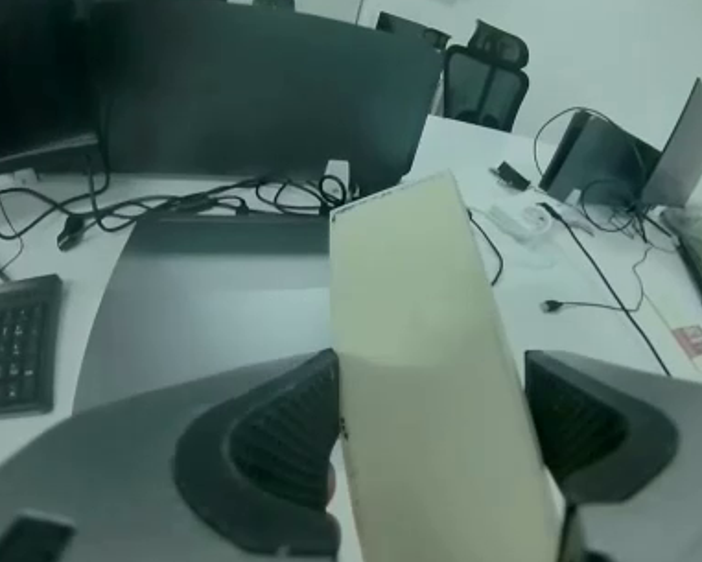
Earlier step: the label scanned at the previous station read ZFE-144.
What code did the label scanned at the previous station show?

The label showed the code ZFE-144.

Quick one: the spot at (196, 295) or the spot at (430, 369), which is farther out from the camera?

spot at (196, 295)

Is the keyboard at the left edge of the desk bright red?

No, the keyboard at the left edge is dark, not bright red.

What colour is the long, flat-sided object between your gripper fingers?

It is a pale cream or yellowish colour.

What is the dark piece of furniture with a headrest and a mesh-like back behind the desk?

An office chair

